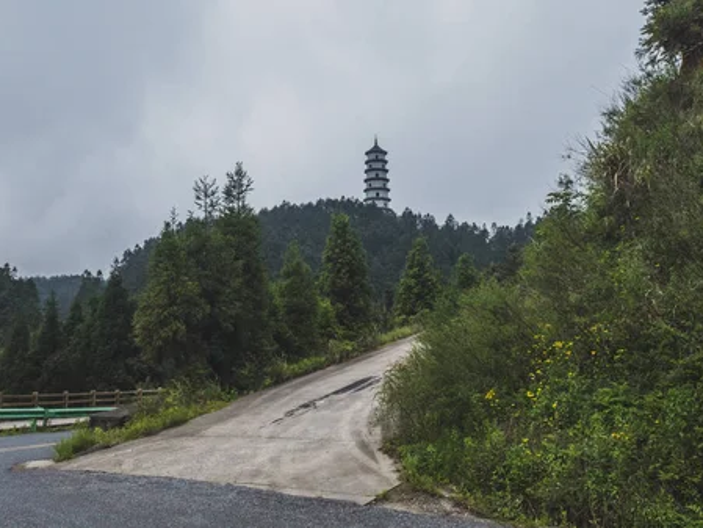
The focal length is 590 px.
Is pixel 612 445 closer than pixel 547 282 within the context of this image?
Yes

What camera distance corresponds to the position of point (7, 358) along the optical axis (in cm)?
5792

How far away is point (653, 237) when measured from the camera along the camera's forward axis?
7537mm

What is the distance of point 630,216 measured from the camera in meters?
8.71

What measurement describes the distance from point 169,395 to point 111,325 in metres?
42.0

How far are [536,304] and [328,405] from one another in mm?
6458

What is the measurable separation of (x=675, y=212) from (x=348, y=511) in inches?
207

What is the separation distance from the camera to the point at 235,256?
23902mm

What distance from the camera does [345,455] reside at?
8.74 metres

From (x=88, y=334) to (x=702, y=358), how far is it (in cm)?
5647

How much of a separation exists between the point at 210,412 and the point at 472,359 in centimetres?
788

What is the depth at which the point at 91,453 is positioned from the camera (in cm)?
1076

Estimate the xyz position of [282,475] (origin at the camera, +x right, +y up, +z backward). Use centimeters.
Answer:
(-93, -282, -778)

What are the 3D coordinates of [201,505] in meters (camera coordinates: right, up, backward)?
(-1.68, -2.68, -6.43)

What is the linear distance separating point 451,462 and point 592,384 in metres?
1.75

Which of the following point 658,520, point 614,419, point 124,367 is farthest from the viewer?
point 124,367

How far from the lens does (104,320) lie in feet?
174

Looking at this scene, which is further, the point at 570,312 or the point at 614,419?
the point at 570,312

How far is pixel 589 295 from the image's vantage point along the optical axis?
7.45 m

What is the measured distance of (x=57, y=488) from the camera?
7.72 m

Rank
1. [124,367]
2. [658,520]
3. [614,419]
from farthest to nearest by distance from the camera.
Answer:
[124,367]
[614,419]
[658,520]

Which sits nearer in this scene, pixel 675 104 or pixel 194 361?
pixel 675 104

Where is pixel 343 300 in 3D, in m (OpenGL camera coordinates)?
(-0.49, -2.12, -34.44)
